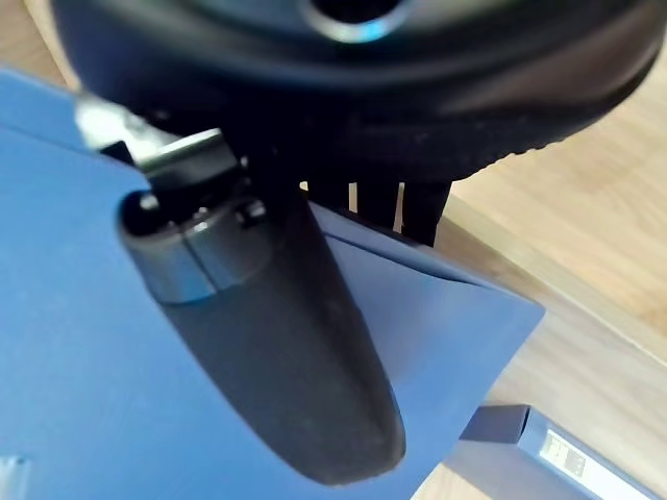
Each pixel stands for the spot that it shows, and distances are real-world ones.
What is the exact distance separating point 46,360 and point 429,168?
0.12 m

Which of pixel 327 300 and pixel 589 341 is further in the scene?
pixel 589 341

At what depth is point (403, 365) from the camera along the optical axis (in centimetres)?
12.2

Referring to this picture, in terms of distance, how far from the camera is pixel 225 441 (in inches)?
4.52

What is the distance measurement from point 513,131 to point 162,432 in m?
0.14

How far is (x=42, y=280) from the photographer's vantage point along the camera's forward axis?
86 millimetres

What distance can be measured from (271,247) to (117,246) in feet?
0.18

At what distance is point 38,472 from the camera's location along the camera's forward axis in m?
0.10

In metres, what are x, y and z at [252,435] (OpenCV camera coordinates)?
(-0.033, 0.069, 0.117)

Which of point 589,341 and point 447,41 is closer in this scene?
point 447,41

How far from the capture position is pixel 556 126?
6.1 centimetres

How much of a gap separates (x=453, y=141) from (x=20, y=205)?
10.5 centimetres

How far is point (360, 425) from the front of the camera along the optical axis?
82 millimetres

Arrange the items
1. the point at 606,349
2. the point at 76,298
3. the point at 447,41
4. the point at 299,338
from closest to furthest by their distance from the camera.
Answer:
the point at 447,41 < the point at 299,338 < the point at 76,298 < the point at 606,349

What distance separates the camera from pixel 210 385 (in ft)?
0.35

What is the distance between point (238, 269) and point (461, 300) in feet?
0.28

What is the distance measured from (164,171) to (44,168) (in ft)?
0.15

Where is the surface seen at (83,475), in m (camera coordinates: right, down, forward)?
(-0.089, 0.078, 0.105)

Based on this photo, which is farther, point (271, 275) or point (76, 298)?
point (76, 298)

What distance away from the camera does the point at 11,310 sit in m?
0.09

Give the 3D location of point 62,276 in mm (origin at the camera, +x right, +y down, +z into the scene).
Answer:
(-79, 7, 88)

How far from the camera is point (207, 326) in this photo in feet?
0.22

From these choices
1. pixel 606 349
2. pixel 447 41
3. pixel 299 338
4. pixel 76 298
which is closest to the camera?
pixel 447 41
